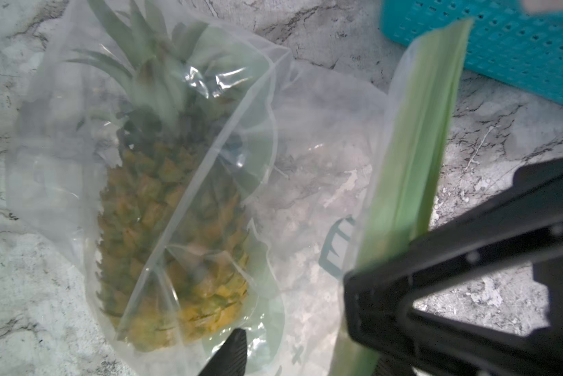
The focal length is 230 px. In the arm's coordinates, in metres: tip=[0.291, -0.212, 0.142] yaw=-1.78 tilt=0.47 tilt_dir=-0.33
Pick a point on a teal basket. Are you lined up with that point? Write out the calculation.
Teal basket: at (541, 53)
Going straight down, the gripper lands at: (295, 263)
Error right in the picture ≈ 0.189 m
Error up in the picture ≈ 0.163 m
Picture right, in the arm's axes = (cos(yaw), sin(yaw)) = (cos(-1.78), sin(-1.78)) = (-0.208, -0.978)
Picture up, in the arm's axes = (-sin(yaw), cos(yaw)) = (0.978, -0.208)
Move = error right · picture right + error up · picture up = 0.189 · (-0.208, -0.978) + 0.163 · (0.978, -0.208) = (0.120, -0.219) m
Goal = tip + move = (0.291, -0.212) + (0.120, -0.219) = (0.411, -0.431) m
Distance to move = √(0.120² + (-0.219)²) = 0.250 m
Lined up (within 0.02 m)? 0.250 ≥ 0.02, so no
